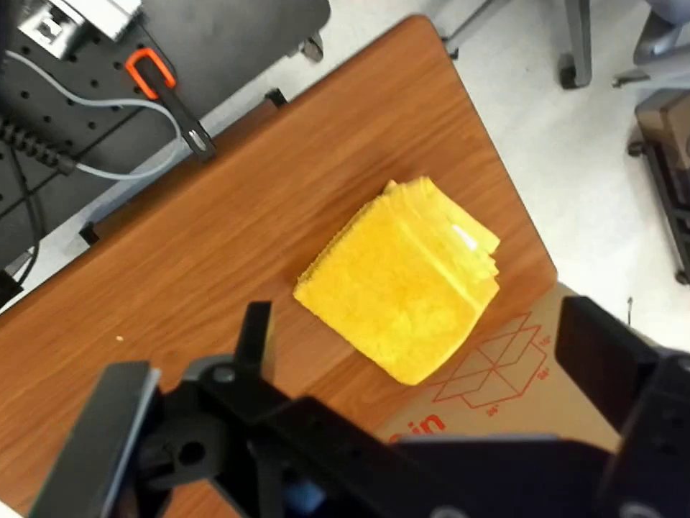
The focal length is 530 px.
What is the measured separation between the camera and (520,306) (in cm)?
63.0

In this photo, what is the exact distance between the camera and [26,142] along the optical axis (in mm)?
441

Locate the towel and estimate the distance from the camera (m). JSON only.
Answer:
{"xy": [399, 280], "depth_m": 0.552}

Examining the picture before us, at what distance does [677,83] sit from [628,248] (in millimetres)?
761

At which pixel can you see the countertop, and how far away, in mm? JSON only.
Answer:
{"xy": [213, 237], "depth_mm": 491}

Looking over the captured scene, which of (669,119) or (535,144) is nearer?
(669,119)

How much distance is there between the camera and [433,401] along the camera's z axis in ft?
2.030

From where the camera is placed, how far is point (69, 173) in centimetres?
47.1

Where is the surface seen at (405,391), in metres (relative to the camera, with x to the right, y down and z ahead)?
(0.071, 0.155, 0.620)

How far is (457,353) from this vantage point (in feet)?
2.079

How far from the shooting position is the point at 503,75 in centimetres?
116.6

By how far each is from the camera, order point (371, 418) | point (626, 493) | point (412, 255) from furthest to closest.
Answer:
1. point (371, 418)
2. point (412, 255)
3. point (626, 493)

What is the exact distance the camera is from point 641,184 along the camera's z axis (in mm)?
1353

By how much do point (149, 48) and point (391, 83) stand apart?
0.704 ft

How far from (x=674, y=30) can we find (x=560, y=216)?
623 millimetres

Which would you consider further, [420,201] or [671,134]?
[671,134]

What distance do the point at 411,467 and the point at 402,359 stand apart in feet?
1.703

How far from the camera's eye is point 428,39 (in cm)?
48.0

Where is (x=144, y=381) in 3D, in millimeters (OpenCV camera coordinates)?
(-42, 25, 108)
